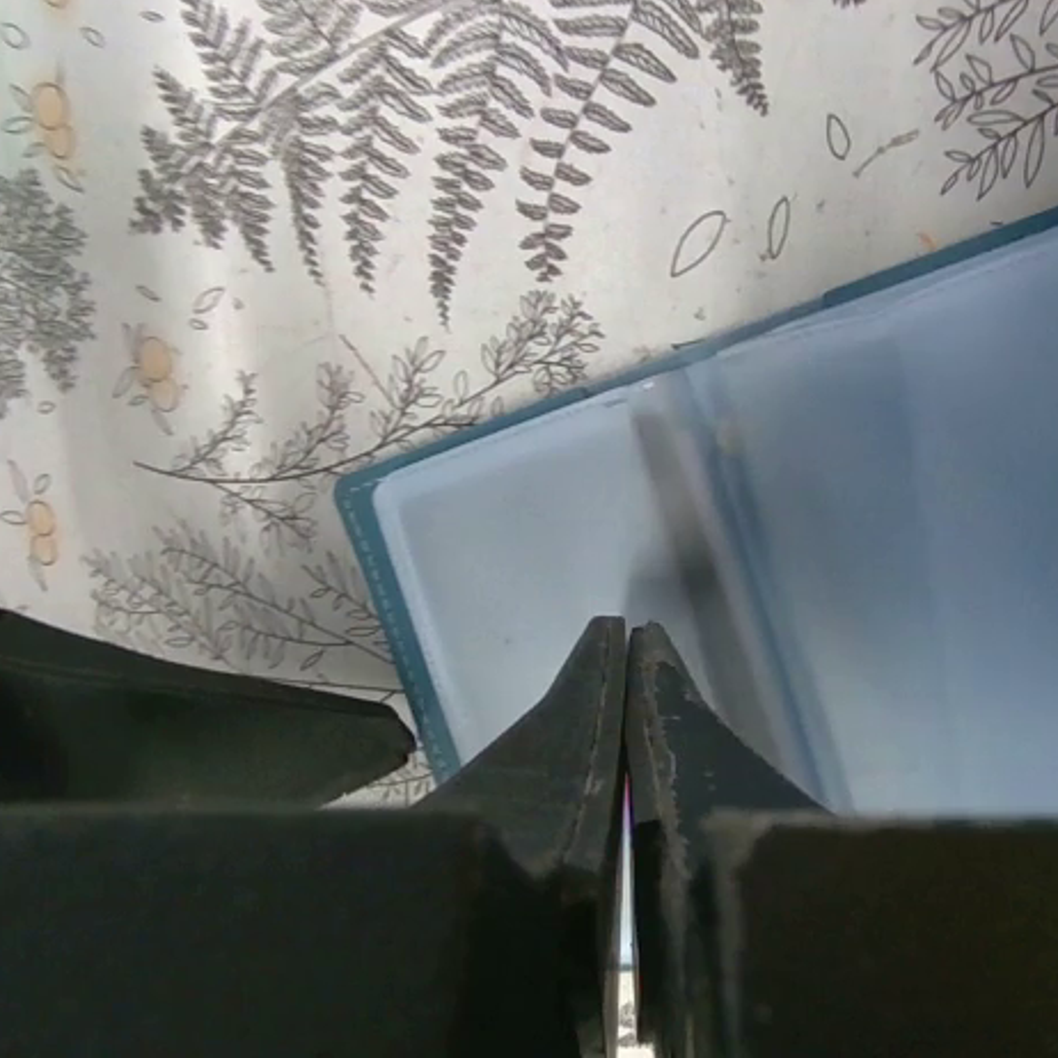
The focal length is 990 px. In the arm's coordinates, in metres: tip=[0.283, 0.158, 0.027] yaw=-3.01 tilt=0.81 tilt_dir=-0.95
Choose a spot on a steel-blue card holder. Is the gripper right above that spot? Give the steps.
Steel-blue card holder: at (695, 461)
Going straight down, the gripper lands at: (688, 605)
Gap right in the image ≈ 0.005 m
Gap up in the image ≈ 0.026 m
Image right, in the arm's axes = (cos(yaw), sin(yaw)) = (cos(-3.01), sin(-3.01)) = (-0.991, -0.131)
Image up, in the arm's axes = (-sin(yaw), cos(yaw)) = (0.131, -0.991)
Move = gap right × image right + gap up × image up = 0.005 × (-0.991, -0.131) + 0.026 × (0.131, -0.991) = (-0.002, -0.026) m
New position = tip + move = (0.283, 0.158) + (-0.002, -0.026) = (0.281, 0.132) m
Distance to move = √((-0.002)² + (-0.026)²) = 0.026 m
Lined up (within 0.02 m)? 0.026 ≥ 0.02, so no
